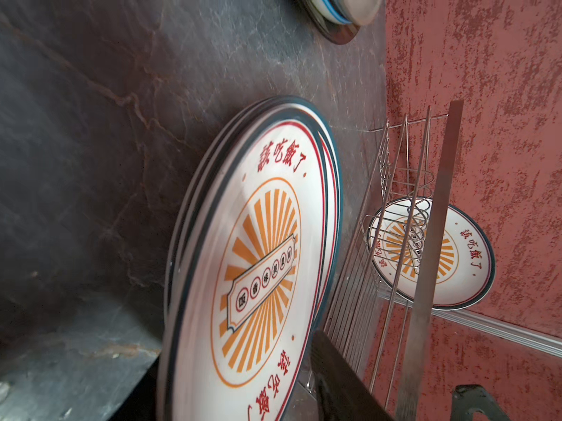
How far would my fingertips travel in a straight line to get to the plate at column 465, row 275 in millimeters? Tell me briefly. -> The plate at column 465, row 275 sits 436 millimetres from the gripper's fingertips.
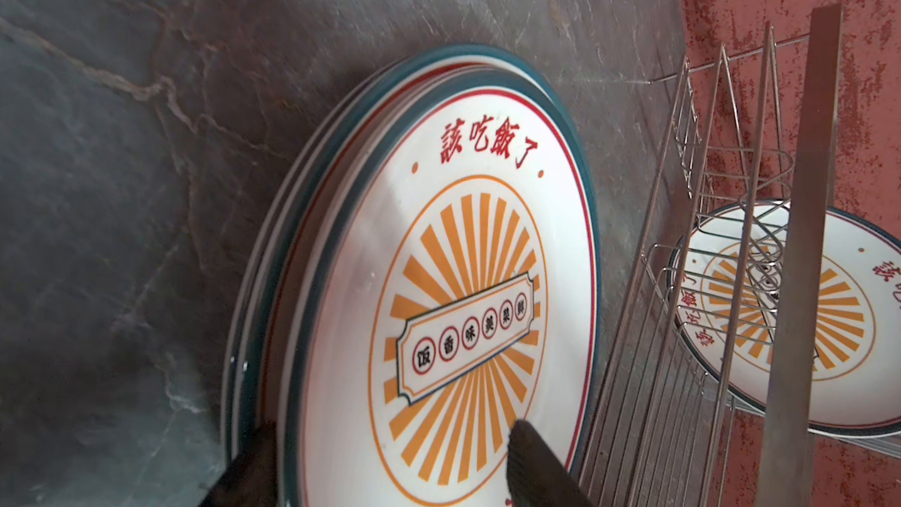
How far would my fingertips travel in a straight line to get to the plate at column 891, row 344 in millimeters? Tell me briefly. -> The plate at column 891, row 344 sits 431 millimetres from the gripper's fingertips.
